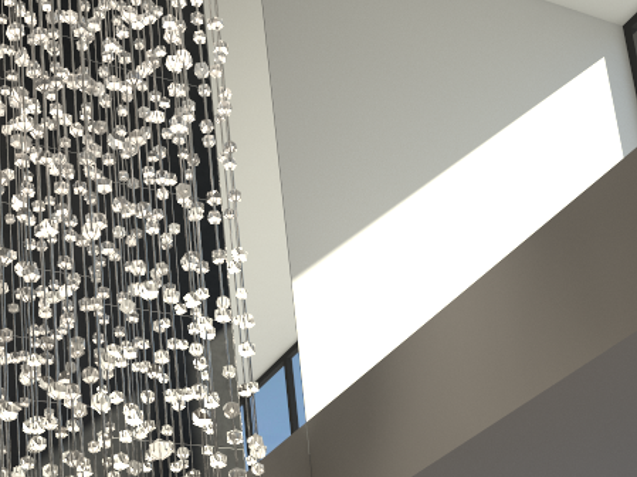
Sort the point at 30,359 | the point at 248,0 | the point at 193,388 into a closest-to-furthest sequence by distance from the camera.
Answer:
1. the point at 30,359
2. the point at 193,388
3. the point at 248,0

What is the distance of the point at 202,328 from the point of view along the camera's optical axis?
3.40 metres

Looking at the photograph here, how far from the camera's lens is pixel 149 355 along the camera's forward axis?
486 cm

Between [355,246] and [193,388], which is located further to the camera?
[355,246]

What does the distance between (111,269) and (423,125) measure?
1.93 meters

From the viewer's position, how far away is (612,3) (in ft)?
23.7

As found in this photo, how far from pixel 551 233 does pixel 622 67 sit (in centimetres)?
366

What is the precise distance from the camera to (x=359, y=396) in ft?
15.4

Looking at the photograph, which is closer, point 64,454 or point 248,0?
point 64,454

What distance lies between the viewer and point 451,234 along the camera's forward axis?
19.6 ft

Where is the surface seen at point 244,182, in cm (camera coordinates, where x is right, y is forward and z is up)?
(-32, 552, 22)

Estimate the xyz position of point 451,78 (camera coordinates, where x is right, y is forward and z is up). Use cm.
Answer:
(67, 649, 76)

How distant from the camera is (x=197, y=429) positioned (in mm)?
4792

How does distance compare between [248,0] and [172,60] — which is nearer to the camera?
[172,60]

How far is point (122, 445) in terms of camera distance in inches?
181

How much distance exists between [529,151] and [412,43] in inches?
31.2

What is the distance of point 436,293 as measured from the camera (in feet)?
18.8

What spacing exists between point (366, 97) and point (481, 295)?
2225 mm

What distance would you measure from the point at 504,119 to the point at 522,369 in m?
2.91

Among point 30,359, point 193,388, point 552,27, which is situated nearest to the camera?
point 30,359

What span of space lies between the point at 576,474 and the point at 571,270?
1071mm

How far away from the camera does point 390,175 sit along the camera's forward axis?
596 centimetres

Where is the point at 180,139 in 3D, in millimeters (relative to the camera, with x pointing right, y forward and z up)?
(-376, 3551, 255)
